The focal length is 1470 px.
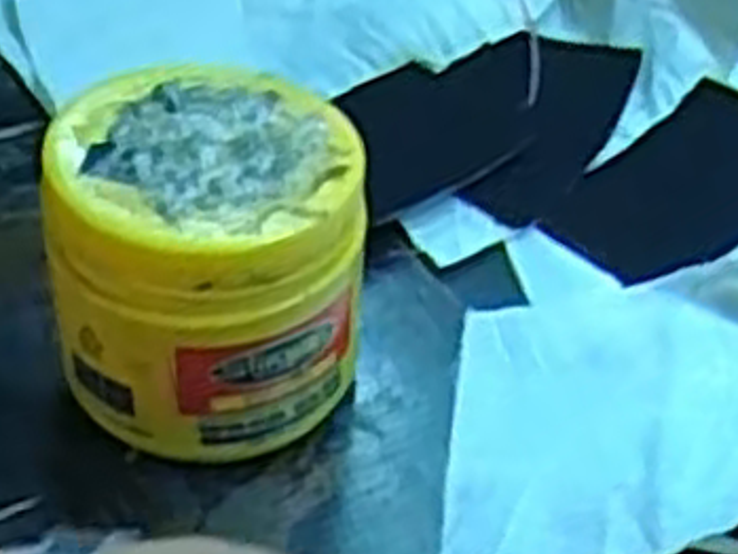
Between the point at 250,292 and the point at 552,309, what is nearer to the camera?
the point at 250,292

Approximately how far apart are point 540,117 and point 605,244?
63 mm

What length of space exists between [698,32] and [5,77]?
0.283 m

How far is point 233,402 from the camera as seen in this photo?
1.428 feet

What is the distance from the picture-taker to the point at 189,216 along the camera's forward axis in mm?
408

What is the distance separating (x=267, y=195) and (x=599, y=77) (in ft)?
0.722

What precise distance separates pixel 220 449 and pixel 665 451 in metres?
0.135

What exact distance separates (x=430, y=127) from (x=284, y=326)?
0.549 feet

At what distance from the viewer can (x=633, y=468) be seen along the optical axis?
0.440 metres

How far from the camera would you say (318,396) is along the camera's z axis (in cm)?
45.5

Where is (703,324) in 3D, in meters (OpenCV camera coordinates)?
(0.114, 0.016, 0.499)

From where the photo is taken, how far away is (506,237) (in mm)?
536

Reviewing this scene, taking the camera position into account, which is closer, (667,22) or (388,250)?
(388,250)

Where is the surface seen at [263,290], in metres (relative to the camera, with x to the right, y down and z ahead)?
(-0.029, 0.004, 0.411)

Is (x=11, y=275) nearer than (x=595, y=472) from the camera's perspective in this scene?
No

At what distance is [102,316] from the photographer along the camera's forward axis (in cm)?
42.6

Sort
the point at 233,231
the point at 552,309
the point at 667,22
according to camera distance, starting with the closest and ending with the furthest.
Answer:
the point at 233,231
the point at 552,309
the point at 667,22

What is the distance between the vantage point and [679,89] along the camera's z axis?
0.580 meters

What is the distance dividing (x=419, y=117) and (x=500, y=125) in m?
0.031

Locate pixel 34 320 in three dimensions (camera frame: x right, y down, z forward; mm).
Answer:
(-115, 15, 508)

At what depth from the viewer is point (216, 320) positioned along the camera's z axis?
0.413m

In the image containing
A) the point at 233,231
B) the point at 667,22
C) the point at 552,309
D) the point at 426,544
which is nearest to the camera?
the point at 233,231

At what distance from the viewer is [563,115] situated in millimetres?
574
